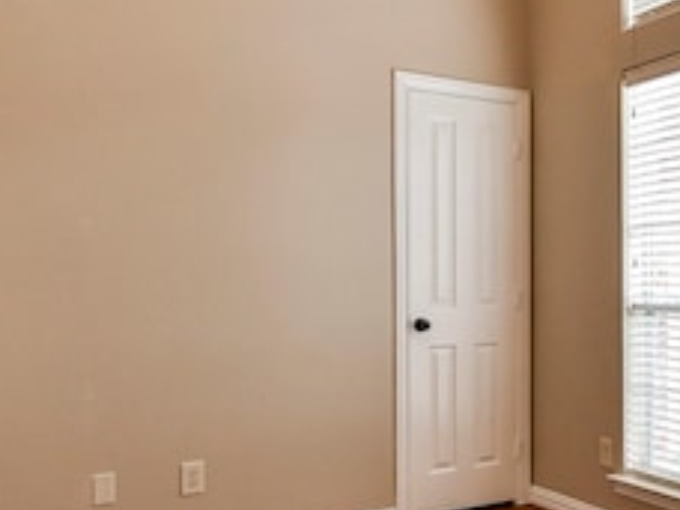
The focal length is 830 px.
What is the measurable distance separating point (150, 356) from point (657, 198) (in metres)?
2.16

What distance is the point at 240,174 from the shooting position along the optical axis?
366 cm

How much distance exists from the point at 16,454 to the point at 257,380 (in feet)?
2.95

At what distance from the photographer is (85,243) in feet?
11.2

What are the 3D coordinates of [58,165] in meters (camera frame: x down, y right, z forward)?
(-0.32, -0.98, 3.40)

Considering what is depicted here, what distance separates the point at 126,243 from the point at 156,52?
0.76 meters

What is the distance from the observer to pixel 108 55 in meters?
3.49

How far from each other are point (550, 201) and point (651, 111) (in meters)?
0.78

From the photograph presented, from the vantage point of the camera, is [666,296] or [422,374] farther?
[422,374]

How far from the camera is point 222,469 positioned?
3.58m

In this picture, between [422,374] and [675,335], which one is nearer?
[675,335]

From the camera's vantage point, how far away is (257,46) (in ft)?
12.2

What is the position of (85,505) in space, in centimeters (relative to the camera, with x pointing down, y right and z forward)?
(95, -92, 339)

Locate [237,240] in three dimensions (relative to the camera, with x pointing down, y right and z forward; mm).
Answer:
(-56, -386, 3645)

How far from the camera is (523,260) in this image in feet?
13.6

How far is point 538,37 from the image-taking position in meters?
4.15

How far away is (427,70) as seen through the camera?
399cm

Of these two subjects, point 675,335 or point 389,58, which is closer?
point 675,335

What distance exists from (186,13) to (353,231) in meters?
1.10

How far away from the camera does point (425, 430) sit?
3.92 metres

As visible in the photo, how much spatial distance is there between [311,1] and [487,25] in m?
0.90
